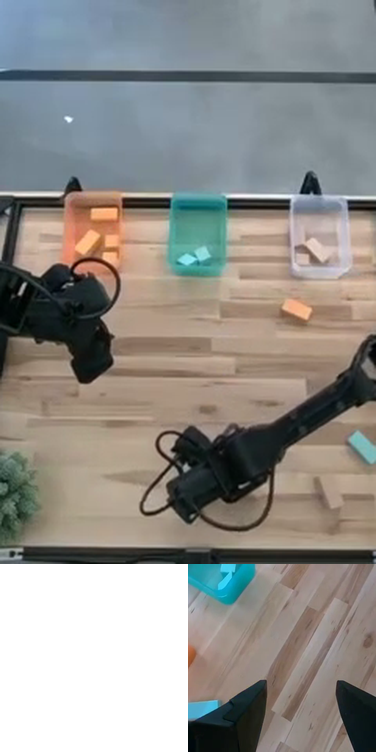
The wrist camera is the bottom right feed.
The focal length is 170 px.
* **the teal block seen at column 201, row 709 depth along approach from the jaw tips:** 6.5 in
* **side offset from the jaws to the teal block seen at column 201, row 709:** 6.8 in to the left
